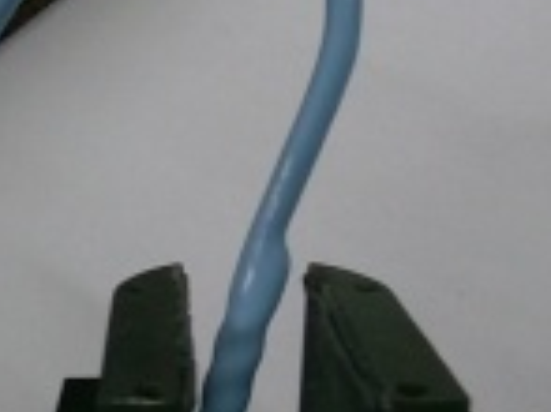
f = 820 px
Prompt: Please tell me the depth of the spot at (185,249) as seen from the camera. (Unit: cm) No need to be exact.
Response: 22 centimeters

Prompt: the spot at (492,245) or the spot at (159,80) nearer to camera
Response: The spot at (492,245)

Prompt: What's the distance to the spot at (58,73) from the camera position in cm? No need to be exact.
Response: 28 centimeters

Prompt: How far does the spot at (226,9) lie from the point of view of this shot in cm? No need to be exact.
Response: 28 centimeters

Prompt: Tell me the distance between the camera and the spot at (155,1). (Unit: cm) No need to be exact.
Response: 29 centimeters

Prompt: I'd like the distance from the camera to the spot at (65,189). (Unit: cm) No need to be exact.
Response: 24 centimeters

